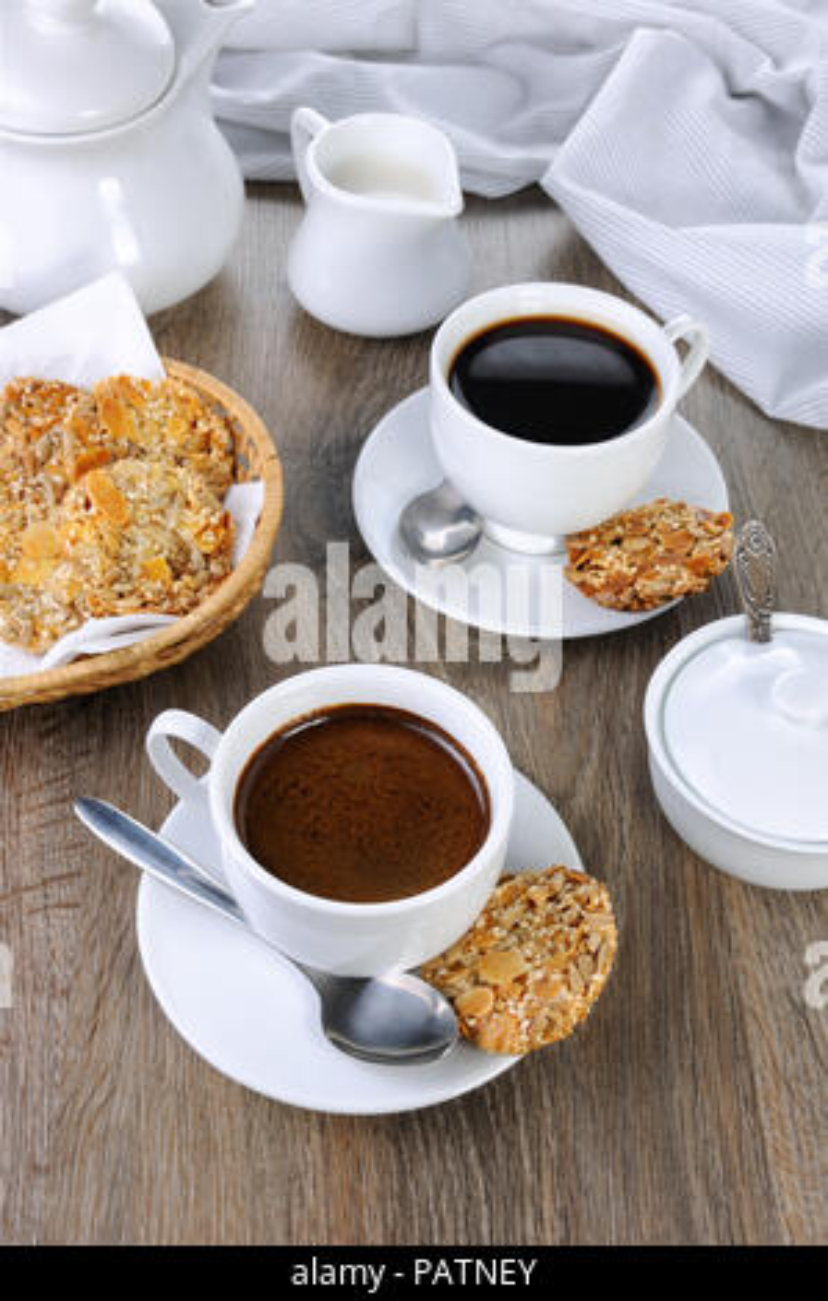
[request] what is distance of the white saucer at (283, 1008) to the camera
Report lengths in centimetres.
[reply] 67.0 cm
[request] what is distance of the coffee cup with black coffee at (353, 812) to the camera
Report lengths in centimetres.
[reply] 66.7 cm
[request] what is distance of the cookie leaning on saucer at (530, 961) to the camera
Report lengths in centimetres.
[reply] 66.7 cm
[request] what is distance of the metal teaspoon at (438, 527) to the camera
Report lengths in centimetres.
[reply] 82.4 cm
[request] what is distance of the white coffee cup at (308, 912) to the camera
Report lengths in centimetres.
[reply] 62.2 cm
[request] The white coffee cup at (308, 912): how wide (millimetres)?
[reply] 94 mm
